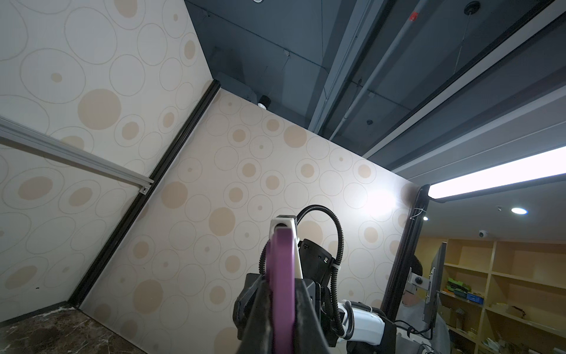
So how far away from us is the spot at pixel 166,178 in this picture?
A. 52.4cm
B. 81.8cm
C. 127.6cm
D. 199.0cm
B. 81.8cm
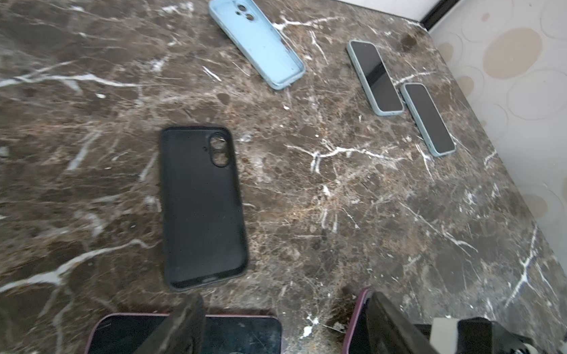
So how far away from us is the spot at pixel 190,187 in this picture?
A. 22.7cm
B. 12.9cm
A. 22.7cm
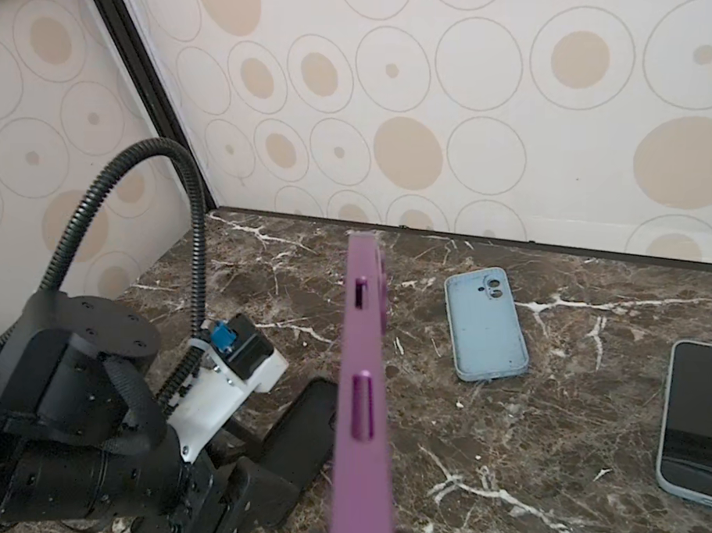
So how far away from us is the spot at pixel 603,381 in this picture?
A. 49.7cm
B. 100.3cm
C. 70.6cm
A. 49.7cm
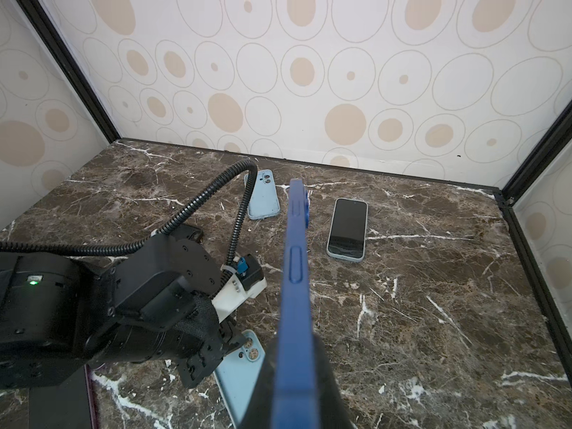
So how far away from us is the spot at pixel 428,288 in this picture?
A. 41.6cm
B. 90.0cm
A. 41.6cm
